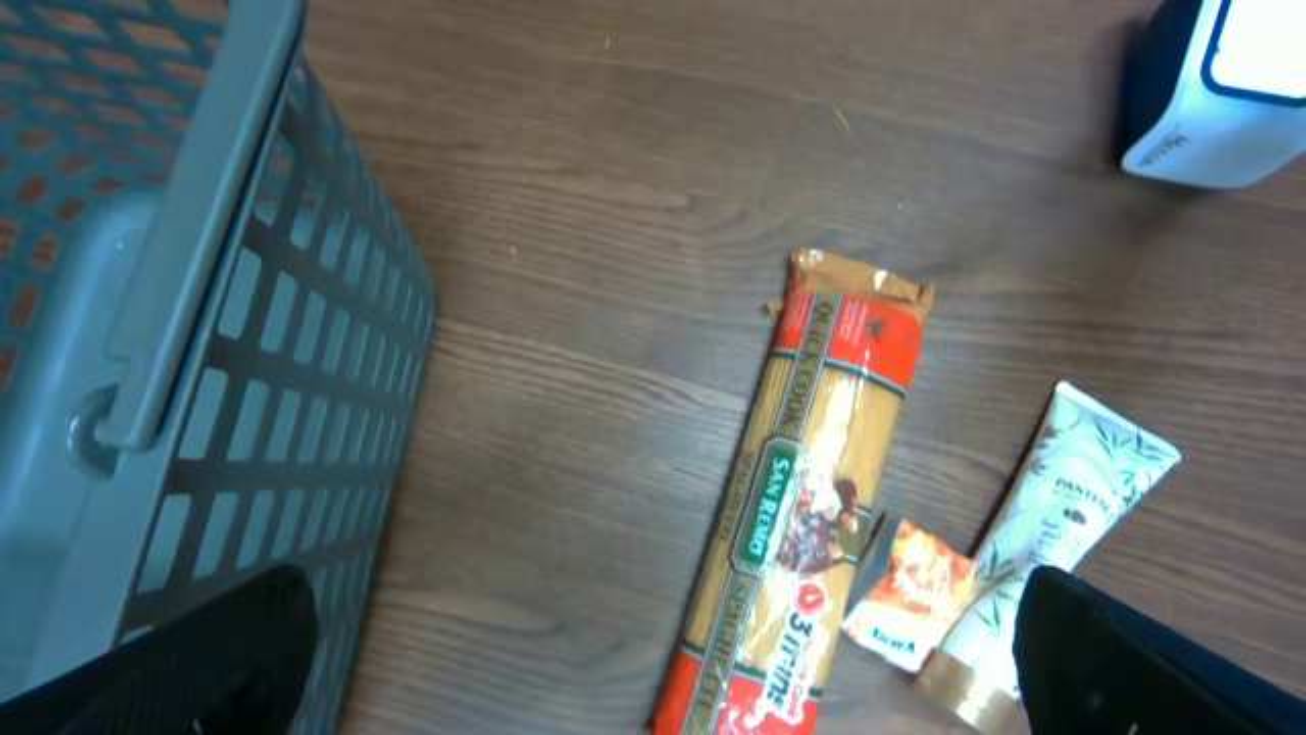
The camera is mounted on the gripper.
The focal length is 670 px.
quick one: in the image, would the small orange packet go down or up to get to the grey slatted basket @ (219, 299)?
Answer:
Up
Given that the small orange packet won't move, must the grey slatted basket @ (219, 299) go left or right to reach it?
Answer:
Right
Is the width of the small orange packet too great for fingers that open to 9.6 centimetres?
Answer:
No
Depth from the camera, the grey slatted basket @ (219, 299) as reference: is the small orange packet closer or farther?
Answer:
Farther
